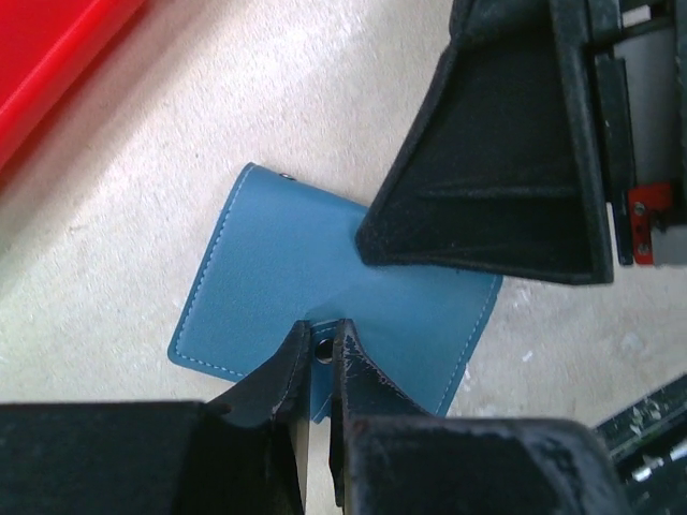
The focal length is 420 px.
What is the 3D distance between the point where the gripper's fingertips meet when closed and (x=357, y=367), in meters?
0.052

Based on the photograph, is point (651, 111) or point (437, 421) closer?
point (437, 421)

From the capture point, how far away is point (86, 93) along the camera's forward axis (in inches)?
6.37

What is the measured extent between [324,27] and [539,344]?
155 millimetres

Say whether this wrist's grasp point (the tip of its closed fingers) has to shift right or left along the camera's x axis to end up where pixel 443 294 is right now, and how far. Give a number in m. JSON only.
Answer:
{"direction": "right", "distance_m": 0.043}

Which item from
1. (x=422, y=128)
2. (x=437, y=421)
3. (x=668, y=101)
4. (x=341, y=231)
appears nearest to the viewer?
(x=437, y=421)

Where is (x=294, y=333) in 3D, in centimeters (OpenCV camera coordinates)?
(-1.6, 2.2, 12.7)

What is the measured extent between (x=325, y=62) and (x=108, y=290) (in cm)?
12.6

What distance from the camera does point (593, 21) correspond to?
6.9 cm

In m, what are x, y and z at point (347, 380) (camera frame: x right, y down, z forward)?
(0.000, 0.026, 0.090)

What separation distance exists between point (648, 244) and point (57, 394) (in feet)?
0.694

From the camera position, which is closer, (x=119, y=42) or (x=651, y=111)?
(x=651, y=111)

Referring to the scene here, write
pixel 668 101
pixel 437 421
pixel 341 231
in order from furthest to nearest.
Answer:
pixel 341 231, pixel 668 101, pixel 437 421

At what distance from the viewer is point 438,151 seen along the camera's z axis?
0.359 feet

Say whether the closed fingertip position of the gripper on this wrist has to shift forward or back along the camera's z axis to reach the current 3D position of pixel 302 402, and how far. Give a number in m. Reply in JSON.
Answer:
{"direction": "back", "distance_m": 0.071}

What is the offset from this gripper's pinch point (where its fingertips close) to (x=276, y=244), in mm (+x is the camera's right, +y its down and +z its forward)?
(-18, -31, 3)

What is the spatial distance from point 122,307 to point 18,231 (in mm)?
51

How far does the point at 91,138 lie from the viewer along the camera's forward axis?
0.163 metres

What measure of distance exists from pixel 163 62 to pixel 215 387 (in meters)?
0.132

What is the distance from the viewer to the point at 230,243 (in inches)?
5.92

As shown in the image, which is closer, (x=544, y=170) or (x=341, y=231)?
(x=544, y=170)

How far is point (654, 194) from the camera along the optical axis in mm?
83

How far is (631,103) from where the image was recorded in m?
0.078

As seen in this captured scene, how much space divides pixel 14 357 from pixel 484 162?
0.195 m

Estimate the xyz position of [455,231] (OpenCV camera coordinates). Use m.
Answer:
(0.030, -0.008, 0.118)

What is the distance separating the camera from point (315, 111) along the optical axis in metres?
0.164

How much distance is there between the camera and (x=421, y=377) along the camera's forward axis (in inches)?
6.12
